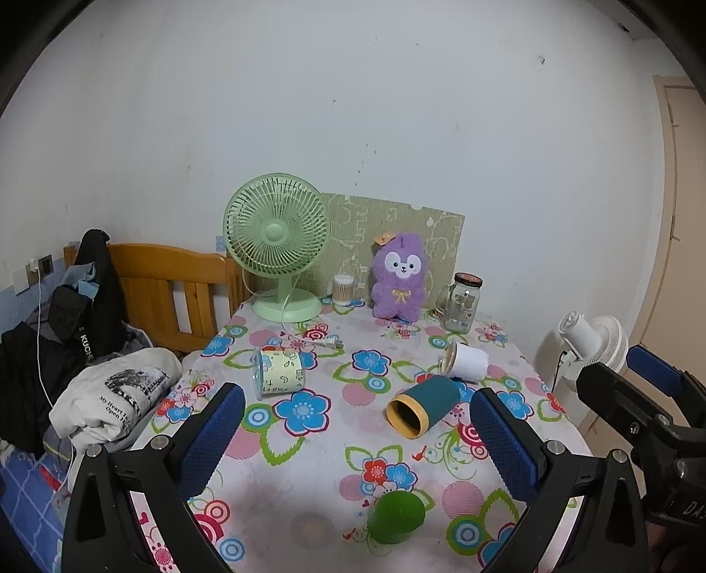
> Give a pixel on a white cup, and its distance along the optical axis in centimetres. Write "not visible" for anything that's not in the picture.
(466,360), 44.2 centimeters
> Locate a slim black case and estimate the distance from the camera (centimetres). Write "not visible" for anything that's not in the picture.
not visible
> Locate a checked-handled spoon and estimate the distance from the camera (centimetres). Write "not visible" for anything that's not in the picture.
not visible
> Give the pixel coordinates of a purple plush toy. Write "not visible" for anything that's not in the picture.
(399,278)
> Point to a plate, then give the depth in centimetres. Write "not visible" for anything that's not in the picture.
not visible
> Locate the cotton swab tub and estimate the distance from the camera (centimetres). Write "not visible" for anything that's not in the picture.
(344,290), 70.9 centimeters
